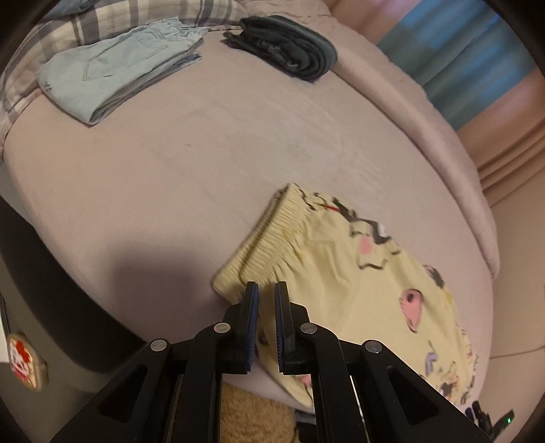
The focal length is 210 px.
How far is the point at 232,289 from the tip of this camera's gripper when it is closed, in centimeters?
3.1

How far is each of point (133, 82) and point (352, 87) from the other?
0.558 m

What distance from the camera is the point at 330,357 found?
60mm

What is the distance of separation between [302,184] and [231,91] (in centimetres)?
17.0

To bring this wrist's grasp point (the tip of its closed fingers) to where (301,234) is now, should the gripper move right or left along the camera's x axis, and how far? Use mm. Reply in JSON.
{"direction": "right", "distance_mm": 21}

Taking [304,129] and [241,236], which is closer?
[241,236]

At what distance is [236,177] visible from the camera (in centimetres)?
19.2

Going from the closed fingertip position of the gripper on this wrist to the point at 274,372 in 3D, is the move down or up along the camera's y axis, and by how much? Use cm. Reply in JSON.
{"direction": "down", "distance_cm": 7.0}

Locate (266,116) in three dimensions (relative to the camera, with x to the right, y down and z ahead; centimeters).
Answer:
(-0.6, -15.3, 24.6)

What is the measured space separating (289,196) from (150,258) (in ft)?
0.373

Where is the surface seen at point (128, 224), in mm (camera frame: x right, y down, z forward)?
(-111, -7, 137)

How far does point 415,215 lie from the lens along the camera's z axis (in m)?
0.325

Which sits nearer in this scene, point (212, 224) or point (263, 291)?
point (263, 291)

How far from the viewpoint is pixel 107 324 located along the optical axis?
0.106 m

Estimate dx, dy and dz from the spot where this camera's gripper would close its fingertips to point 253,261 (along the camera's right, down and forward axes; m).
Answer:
(-0.011, -0.017, 0.004)

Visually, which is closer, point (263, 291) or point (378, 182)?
point (263, 291)

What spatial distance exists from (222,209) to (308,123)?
0.666 feet

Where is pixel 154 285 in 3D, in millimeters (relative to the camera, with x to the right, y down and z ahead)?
(-84, 37, 132)

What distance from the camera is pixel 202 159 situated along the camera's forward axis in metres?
0.184

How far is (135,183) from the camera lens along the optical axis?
149 millimetres

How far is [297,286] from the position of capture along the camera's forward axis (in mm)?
134

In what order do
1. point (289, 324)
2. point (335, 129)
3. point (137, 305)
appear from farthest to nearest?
point (335, 129), point (137, 305), point (289, 324)

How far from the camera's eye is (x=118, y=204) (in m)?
0.138

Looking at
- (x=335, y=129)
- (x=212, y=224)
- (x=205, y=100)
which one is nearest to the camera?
(x=212, y=224)

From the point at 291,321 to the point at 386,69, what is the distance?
105.7cm

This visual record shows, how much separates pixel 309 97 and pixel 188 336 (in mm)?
395

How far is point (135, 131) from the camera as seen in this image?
164 mm
